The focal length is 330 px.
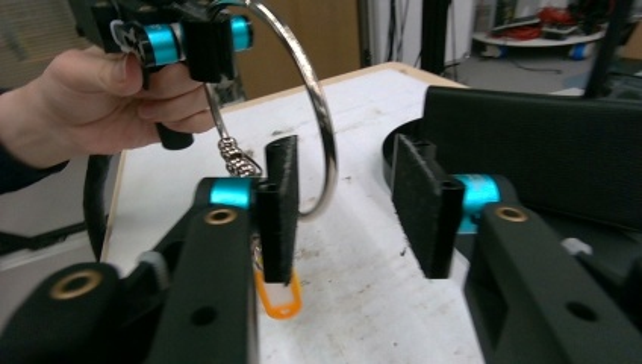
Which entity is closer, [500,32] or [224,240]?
[224,240]

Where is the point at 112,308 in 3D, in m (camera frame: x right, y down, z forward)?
(-0.036, 0.022, 0.056)

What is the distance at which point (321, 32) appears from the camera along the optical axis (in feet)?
6.079

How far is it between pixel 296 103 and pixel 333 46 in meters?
1.496

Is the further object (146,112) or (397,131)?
(397,131)

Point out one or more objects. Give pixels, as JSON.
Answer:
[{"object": "large metal ring", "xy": [321, 114]}]

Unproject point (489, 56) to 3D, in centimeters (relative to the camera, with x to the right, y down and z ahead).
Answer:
(138.3, -102.3, 265.8)

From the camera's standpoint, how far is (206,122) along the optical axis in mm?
235

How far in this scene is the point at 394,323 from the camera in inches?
8.82

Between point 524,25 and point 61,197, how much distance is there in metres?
3.359

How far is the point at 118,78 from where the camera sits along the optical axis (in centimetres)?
17.4

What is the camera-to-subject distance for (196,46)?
134 mm

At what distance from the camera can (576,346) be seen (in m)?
0.045

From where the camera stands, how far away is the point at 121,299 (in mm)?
60

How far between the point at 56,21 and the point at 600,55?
2749mm

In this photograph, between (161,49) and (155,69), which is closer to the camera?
(161,49)

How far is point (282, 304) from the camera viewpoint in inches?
9.69

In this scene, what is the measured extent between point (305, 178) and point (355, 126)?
0.139 metres
